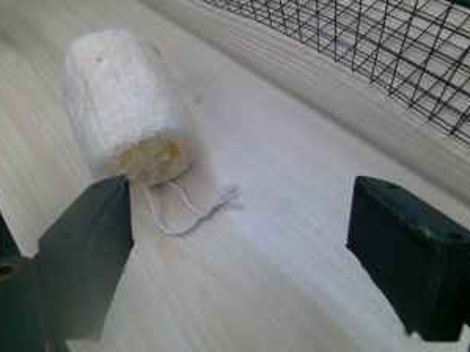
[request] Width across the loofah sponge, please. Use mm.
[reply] About 56 mm.
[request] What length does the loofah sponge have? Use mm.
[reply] About 91 mm.
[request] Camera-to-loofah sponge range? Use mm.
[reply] About 167 mm.
